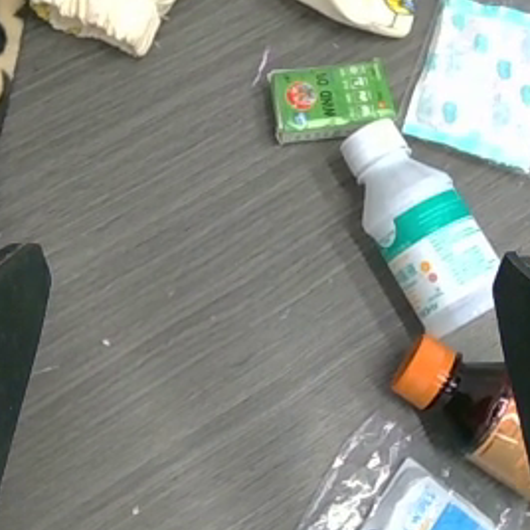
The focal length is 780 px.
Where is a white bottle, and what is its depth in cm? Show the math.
Pixel: (443, 262)
Endpoints: (364, 129), (475, 316)
Apparent size = sqrt((475 - 364)**2 + (316 - 129)**2) = 217 px
True size ~ 9.7 cm
Distance = focal length * true size / apparent size = 780 * 9.7 / 217 = 34.9 cm
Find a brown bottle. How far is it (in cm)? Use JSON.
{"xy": [434, 380], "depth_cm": 32.2}
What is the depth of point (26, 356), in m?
0.14
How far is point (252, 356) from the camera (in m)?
0.35
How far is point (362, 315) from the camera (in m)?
0.36
